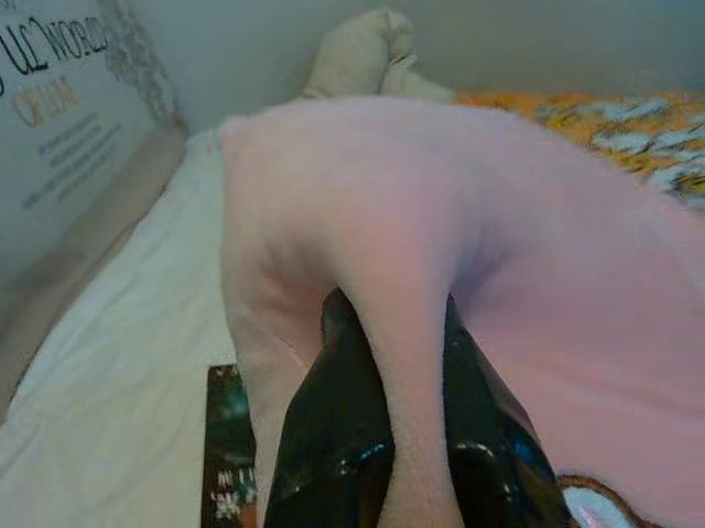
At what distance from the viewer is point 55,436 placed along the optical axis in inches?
14.64

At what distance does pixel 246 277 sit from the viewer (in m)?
0.12

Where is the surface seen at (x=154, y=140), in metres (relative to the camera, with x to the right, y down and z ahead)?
(-0.442, -0.279, 0.986)

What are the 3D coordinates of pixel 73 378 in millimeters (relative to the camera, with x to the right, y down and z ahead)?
(-273, 108, 434)

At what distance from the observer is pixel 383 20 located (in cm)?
105.7

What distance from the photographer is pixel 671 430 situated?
0.10 metres

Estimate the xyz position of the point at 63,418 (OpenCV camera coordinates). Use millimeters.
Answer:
(-254, 131, 389)

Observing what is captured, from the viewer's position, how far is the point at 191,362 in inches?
17.56

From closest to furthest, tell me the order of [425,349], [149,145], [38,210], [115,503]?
1. [425,349]
2. [115,503]
3. [38,210]
4. [149,145]

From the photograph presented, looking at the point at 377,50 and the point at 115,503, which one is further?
the point at 377,50

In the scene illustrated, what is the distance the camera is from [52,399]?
1.346 feet

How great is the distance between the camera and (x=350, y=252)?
0.07m

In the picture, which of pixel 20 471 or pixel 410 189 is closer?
pixel 410 189

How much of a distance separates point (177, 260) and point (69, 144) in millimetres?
237

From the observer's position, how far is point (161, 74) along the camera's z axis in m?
1.12

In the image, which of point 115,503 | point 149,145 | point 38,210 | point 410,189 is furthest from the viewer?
point 149,145

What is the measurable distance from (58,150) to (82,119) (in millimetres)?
109

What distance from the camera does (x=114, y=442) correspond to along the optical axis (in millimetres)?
365

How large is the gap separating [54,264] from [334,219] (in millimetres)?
605

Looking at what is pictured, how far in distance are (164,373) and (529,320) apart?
0.40 metres

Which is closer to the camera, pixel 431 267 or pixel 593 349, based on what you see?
pixel 431 267

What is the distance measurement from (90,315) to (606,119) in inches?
45.75

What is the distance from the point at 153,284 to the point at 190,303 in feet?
0.26
